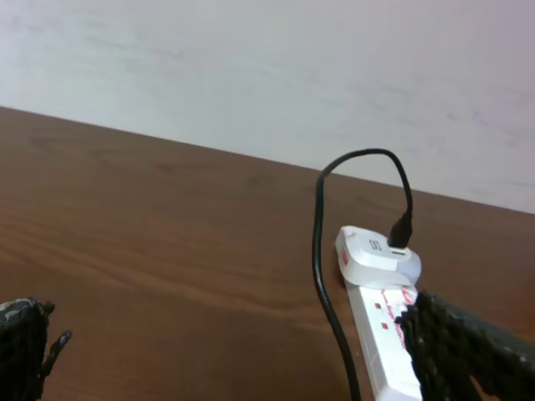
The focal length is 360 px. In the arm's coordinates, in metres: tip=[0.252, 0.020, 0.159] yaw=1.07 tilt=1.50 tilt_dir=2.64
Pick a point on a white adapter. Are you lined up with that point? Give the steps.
White adapter: at (380, 267)
Spot straight below the gripper: below the image
Offset right in the image ≈ 0.160 m
Offset up in the image ≈ 0.193 m
Image right, in the arm's axes = (cos(yaw), sin(yaw)) = (cos(1.07), sin(1.07)) = (0.480, 0.877)
Image up, in the arm's axes = (-sin(yaw), cos(yaw)) = (-0.877, 0.480)
Move = offset right * image right + offset up * image up = 0.160 * (0.480, 0.877) + 0.193 * (-0.877, 0.480) = (-0.092, 0.233) m
Target = tip + move = (0.252, 0.020) + (-0.092, 0.233) = (0.160, 0.253) m
Distance to move = sqrt((-0.092)^2 + 0.233^2) = 0.251 m
Lined up (within 0.02 m)? 0.251 >= 0.02, so no
